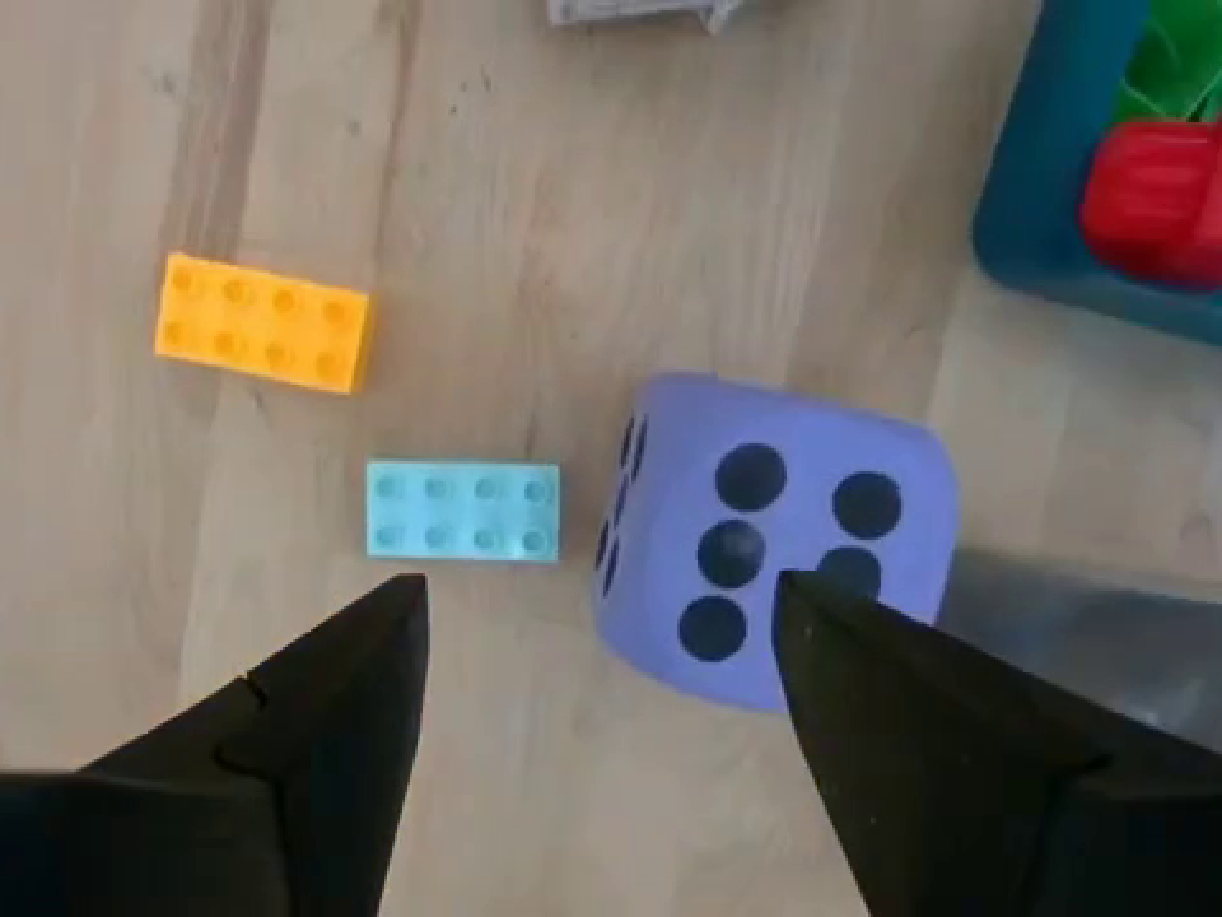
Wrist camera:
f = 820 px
[request] Which side should I shove the yellow brick @ x=263, y=324 from, left or right, so it slides out of the frame across the more distant side edge?
[reply] left
[request] Reading the image from its top edge downward, does the yellow brick @ x=263, y=324 come before the light blue brick @ x=467, y=513?
[reply] yes
[request] Suppose the yellow brick @ x=263, y=324 gets towed away from the purple die @ x=772, y=515. Which side of the yellow brick @ x=263, y=324 is at the front, left or right?
[reply] left
